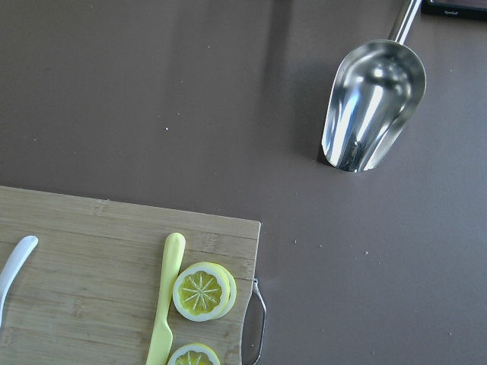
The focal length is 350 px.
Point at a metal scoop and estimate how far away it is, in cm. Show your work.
Position in the image: (369, 106)
Endpoints: (340, 63), (418, 105)
Apparent size = √((418 - 340)² + (105 - 63)²) = 89 px
True size ≈ 9.8 cm
Depth = focal length · true size / apparent size = 350 · 9.8 / 89 = 38.5 cm
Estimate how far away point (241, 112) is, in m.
0.434
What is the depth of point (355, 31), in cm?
44.5
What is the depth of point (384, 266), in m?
0.397
